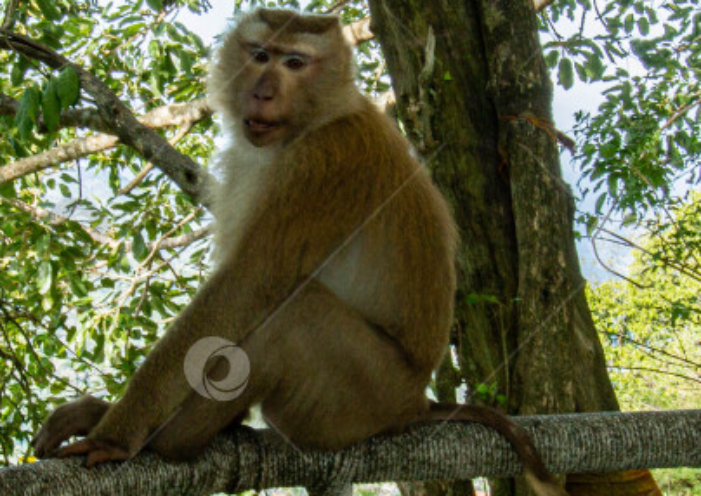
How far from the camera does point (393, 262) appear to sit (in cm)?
279

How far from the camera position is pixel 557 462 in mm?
2351

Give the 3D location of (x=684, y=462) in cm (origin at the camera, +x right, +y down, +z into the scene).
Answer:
(87, 56, 247)

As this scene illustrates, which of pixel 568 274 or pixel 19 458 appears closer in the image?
pixel 568 274

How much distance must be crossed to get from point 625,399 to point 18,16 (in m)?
10.6

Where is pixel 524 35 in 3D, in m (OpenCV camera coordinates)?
(0.55, -0.68, 3.03)

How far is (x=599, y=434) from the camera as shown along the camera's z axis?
2342 millimetres

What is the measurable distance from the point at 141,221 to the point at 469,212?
290 centimetres

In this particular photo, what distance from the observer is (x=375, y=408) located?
102 inches

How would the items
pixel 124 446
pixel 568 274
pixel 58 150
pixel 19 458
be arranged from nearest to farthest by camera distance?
pixel 124 446 → pixel 568 274 → pixel 19 458 → pixel 58 150

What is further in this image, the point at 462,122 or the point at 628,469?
the point at 462,122

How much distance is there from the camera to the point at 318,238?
8.83ft

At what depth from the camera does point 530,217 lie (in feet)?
9.24

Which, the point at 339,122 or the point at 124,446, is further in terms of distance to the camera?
the point at 339,122

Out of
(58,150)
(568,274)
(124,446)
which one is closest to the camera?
(124,446)

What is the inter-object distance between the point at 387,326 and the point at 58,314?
221cm

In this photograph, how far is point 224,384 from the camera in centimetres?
243

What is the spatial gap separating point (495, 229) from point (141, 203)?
3152mm

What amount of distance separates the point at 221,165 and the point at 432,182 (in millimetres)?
804

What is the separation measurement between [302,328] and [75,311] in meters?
3.02

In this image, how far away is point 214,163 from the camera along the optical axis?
3.50 metres

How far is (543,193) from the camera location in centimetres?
282

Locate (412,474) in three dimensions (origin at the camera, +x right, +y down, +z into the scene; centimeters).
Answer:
(15, 56, 233)
